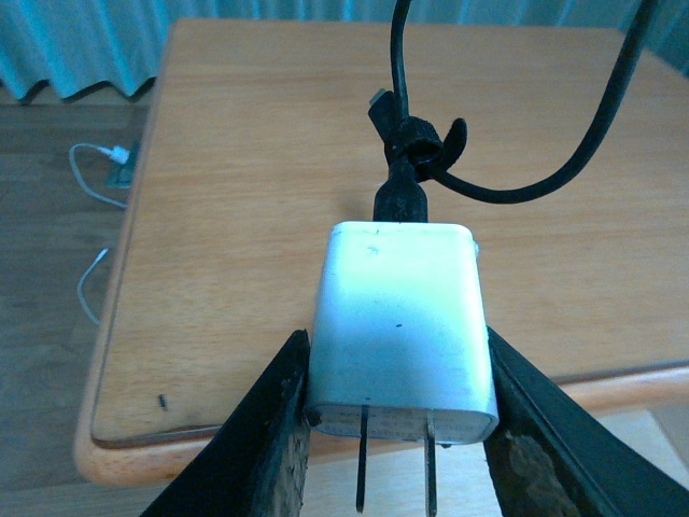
distance from camera to the spot at pixel (120, 405) = 16.5 cm.
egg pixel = Not in the image.
lens-to-nightstand at (268, 161) distance = 27.5 cm.
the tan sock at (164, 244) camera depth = Not in view.
closer to viewer the spot at pixel (591, 345) vs the spot at pixel (57, 359) = The spot at pixel (591, 345).
